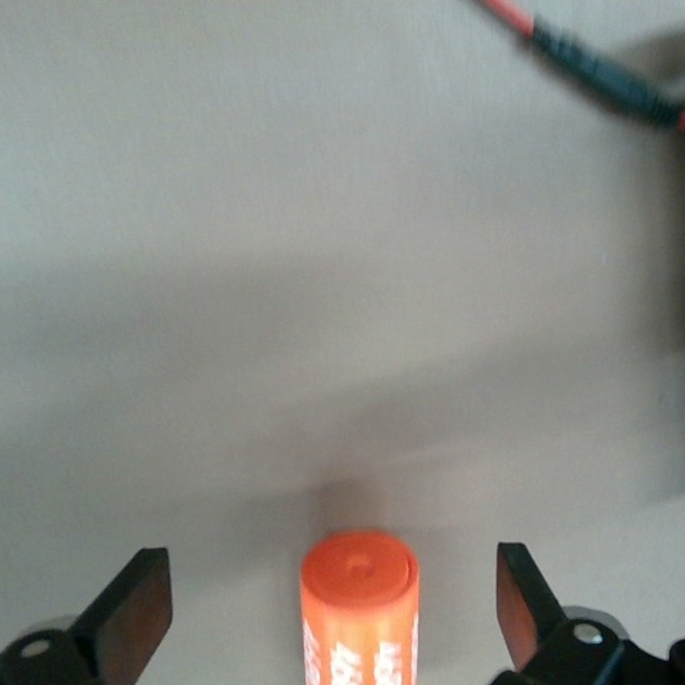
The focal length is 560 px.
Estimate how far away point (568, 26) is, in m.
0.18
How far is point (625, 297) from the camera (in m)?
0.21
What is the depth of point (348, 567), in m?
0.21
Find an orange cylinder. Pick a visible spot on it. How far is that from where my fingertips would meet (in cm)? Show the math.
Where the fingertips would meet: pixel (336, 557), depth ≈ 16.4 cm
Orange cylinder: pixel (358, 615), depth ≈ 19.9 cm
Forward = object depth - fingertip depth = 19.9 - 16.4 = 3.5 cm
Right of the fingertips ≈ 0.6 cm
Down from the fingertips ≈ 3.4 cm
Straight-line distance = √(forward² + right² + down²) = √(3.5² + 0.6² + 3.4²) = 4.9 cm
